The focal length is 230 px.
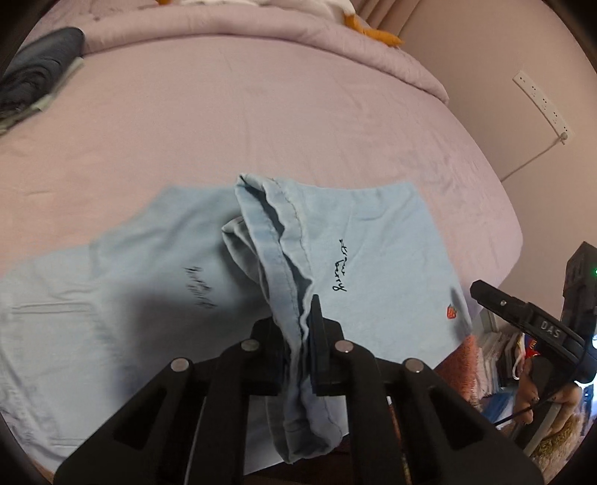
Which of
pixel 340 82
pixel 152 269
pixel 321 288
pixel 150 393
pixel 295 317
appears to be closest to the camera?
pixel 150 393

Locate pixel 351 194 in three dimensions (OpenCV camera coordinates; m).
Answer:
(0.054, -0.050, 0.223)

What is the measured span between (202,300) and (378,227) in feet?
0.57

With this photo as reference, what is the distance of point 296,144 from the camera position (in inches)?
9.31

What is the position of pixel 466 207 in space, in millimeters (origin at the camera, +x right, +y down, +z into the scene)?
(311, -68, 335)

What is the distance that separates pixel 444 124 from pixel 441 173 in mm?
325

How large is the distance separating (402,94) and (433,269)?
0.51 m

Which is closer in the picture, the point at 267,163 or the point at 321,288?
the point at 321,288

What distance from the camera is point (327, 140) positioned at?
25.9cm

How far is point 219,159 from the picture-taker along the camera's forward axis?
0.637 ft

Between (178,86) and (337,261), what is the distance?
0.969ft

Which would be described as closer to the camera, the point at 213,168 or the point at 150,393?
the point at 150,393

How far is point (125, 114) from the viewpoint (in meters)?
0.18

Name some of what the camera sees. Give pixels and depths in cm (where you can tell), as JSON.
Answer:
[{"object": "lilac bed", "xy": [261, 112], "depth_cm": 24.2}, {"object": "wall socket strip", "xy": [541, 101]}]

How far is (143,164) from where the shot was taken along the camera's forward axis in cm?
16.5

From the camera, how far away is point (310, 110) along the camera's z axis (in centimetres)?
27.6

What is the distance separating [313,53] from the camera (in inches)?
16.02

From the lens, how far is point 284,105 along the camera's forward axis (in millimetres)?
264
